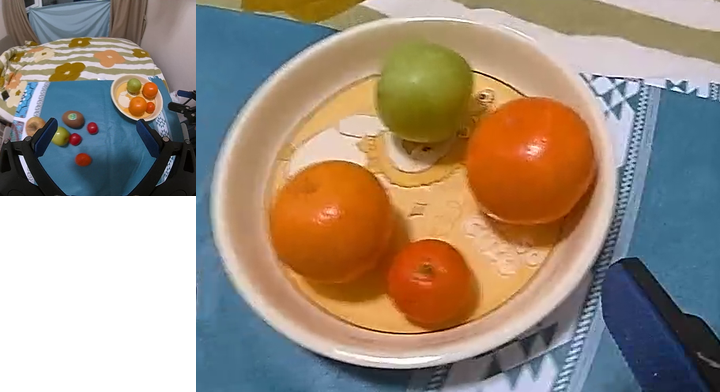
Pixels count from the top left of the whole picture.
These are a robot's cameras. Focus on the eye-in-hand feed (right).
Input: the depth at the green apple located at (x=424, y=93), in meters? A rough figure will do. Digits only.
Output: 0.23
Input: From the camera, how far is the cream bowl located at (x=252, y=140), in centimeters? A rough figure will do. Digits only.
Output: 26
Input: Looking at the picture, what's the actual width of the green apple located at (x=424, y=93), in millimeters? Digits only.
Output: 46
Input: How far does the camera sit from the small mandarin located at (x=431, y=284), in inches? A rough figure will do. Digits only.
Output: 7
